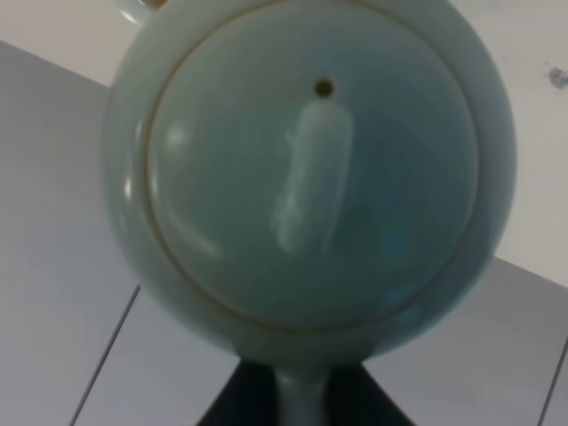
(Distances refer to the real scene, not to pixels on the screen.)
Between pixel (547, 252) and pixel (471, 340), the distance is 10.2 cm.
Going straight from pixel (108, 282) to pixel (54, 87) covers 17.4 cm.
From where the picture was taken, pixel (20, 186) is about 48.1 cm away.
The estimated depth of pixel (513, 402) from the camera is 43.1 cm.
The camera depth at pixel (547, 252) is 37.8 cm.
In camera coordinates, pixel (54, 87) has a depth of 46.5 cm.
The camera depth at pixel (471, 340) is 43.8 cm.
